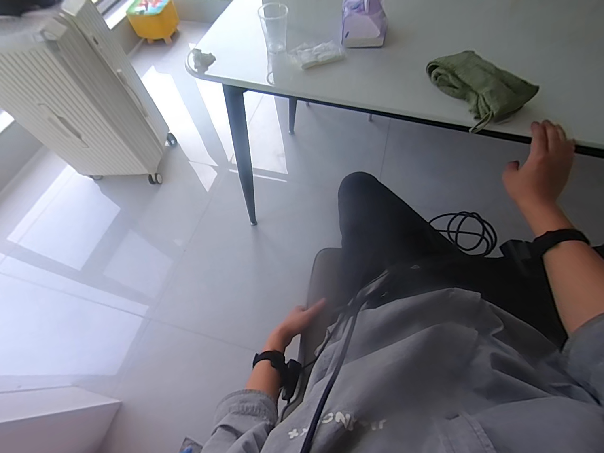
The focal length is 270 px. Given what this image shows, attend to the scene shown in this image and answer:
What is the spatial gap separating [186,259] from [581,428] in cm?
127.2

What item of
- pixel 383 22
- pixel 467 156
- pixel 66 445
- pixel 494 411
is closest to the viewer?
pixel 494 411

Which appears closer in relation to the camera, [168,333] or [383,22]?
[383,22]

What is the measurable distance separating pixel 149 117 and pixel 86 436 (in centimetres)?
127.7

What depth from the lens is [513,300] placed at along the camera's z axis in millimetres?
465

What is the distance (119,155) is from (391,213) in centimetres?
128.8

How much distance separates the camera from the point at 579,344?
0.32 metres

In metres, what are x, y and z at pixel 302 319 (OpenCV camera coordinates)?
(0.002, 0.219, 0.639)

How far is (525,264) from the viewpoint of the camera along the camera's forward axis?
448mm

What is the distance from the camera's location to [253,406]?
0.43 meters

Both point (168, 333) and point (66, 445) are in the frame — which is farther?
point (168, 333)

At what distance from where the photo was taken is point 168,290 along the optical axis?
1.18 m

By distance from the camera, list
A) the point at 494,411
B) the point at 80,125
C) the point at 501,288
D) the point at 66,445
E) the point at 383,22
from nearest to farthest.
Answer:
the point at 494,411 < the point at 501,288 < the point at 383,22 < the point at 66,445 < the point at 80,125

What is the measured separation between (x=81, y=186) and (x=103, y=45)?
1.38 metres

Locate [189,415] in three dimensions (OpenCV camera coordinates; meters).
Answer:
(-0.436, 0.731, 1.051)

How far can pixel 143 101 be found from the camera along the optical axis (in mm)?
1261

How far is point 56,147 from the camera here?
1.27 metres

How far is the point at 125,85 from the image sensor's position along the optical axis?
1135mm

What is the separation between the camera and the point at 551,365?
0.37 meters

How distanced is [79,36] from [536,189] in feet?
4.50

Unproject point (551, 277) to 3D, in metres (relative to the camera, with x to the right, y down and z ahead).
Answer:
(0.375, 0.077, 0.409)

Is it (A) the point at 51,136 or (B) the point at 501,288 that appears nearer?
(B) the point at 501,288

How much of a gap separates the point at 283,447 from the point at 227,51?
3.095ft
